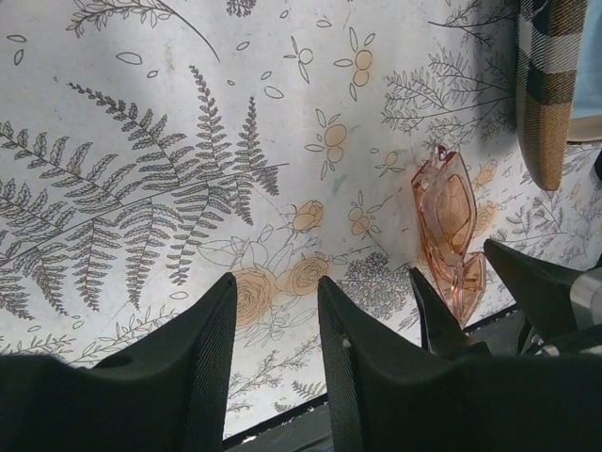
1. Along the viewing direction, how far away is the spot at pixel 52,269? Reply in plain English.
The picture puts the spot at pixel 52,269 at a depth of 16 cm.
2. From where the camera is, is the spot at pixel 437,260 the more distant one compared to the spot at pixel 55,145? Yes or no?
yes
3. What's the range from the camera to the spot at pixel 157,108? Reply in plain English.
The distance between the lens and the spot at pixel 157,108 is 15 cm.
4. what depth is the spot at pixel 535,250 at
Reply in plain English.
The camera is separated from the spot at pixel 535,250 by 37 cm.
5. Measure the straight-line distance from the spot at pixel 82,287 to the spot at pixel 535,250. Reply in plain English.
The segment joining the spot at pixel 82,287 and the spot at pixel 535,250 has a length of 36 cm.
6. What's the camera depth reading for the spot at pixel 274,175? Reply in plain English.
From the viewpoint of this photo, the spot at pixel 274,175 is 19 cm away.
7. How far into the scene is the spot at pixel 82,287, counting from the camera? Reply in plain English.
The spot at pixel 82,287 appears at a camera distance of 17 cm.
